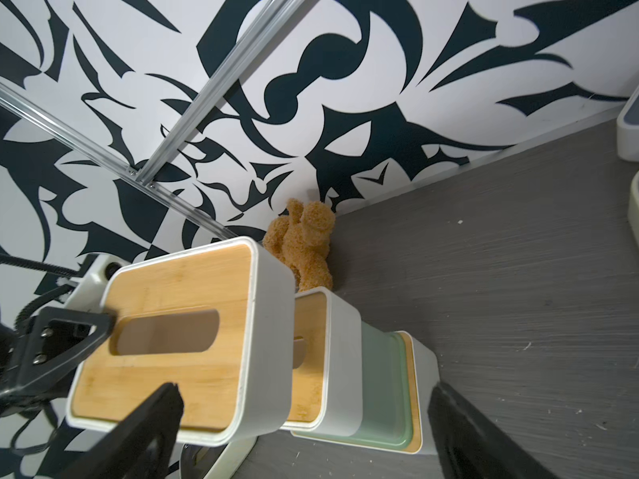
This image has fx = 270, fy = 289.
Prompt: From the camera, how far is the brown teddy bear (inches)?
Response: 25.2 inches

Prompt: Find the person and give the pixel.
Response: No person in view, so I can't say.

